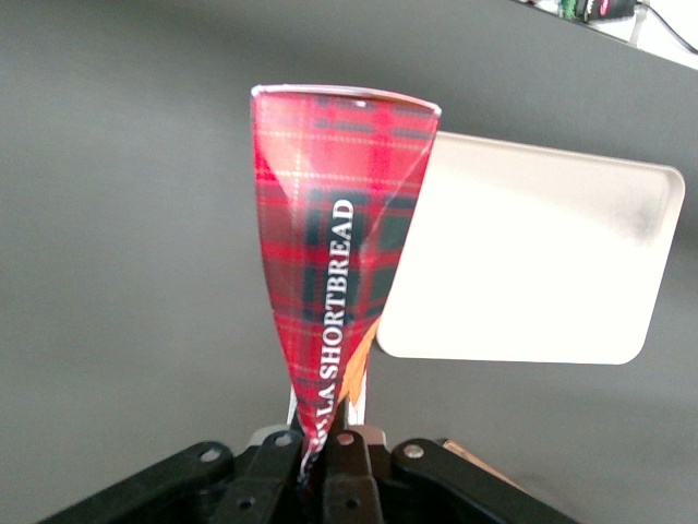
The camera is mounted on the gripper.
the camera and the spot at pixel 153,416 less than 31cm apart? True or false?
False.
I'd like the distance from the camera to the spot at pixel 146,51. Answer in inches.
Its depth is about 16.1in.
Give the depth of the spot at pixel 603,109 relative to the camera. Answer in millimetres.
Maybe 506mm.
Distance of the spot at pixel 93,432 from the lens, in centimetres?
The spot at pixel 93,432 sits about 48.2cm away.
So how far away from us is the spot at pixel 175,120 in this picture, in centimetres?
The camera is 42.6cm from the spot at pixel 175,120.
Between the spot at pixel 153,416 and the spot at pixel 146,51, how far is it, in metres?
About 0.393m apart.
